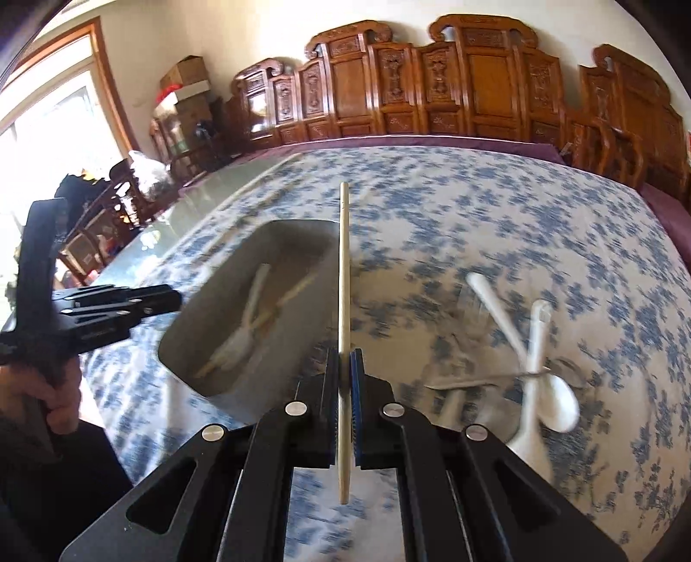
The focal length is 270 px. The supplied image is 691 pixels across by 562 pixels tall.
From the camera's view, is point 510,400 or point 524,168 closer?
point 510,400

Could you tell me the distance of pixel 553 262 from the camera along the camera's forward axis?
0.232 m

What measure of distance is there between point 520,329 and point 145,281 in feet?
1.921

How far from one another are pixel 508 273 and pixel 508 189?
0.711ft

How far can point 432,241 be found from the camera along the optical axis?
30.2cm

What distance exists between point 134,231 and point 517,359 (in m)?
1.501

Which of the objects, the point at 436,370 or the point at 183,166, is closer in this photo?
the point at 436,370

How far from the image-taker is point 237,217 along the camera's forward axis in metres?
0.482

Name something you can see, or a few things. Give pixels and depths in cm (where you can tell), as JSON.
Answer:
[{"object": "cream chopstick", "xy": [343, 260]}, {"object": "tray", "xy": [281, 368], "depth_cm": 19.4}]

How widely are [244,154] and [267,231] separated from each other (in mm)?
1669

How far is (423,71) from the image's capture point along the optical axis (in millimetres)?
876

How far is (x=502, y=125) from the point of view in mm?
844

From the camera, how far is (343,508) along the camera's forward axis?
13.2cm

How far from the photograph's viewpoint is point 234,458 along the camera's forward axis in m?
0.064

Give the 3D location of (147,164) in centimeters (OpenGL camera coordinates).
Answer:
(-147.0, 95.2, -140.7)

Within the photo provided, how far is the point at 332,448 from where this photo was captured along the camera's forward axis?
2.63 inches

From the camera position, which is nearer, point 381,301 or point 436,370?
point 436,370

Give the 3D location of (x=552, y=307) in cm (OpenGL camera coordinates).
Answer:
(19.8, -1.5, -19.6)
